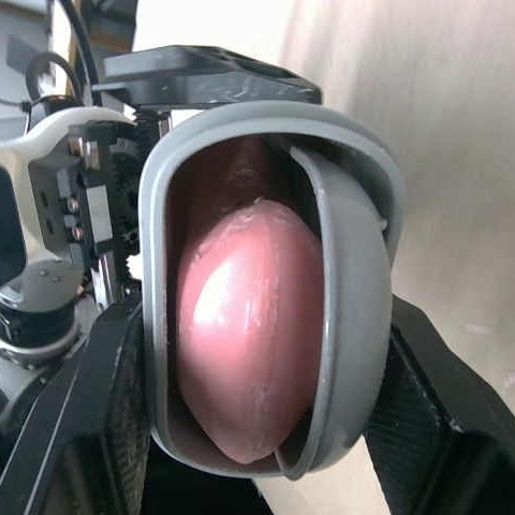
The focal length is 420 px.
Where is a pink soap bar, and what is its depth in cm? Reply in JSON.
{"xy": [248, 323], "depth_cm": 5.8}
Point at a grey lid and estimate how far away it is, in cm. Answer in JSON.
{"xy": [350, 279], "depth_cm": 5.7}
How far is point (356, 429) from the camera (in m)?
0.065
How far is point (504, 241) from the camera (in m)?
0.123
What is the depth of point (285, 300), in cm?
5.8
